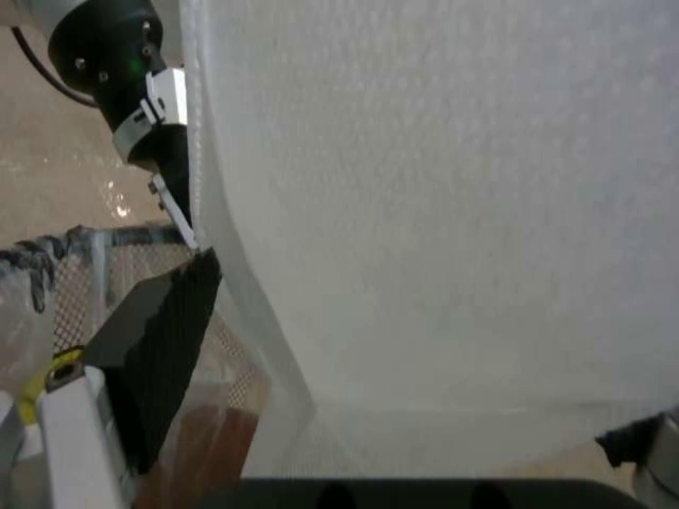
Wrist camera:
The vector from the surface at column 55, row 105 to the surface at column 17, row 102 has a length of 7.1 centimeters.
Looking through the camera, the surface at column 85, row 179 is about 76.5 centimeters away.
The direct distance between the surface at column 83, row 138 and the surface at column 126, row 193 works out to 17.5 centimeters.
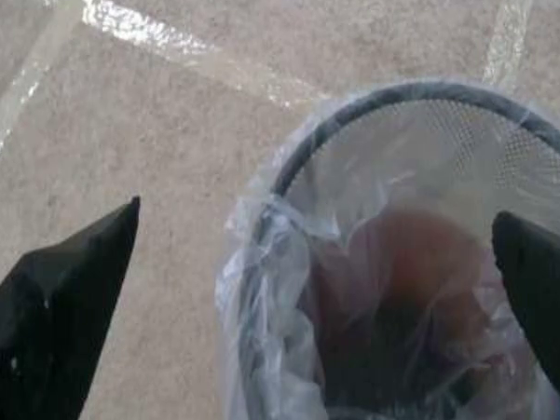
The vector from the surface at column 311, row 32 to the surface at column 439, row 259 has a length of 38.0 centimeters.
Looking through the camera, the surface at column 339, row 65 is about 63.9 centimeters away.
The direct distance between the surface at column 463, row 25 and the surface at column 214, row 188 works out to 39.1 centimeters.
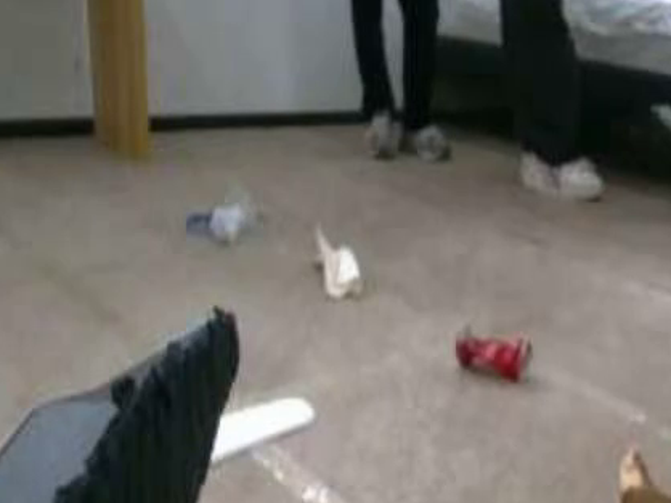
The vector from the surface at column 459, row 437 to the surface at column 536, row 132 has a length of 165.9 centimeters.
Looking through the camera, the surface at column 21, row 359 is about 138.9 centimeters away.
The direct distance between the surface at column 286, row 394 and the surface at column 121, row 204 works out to 115.1 centimeters.
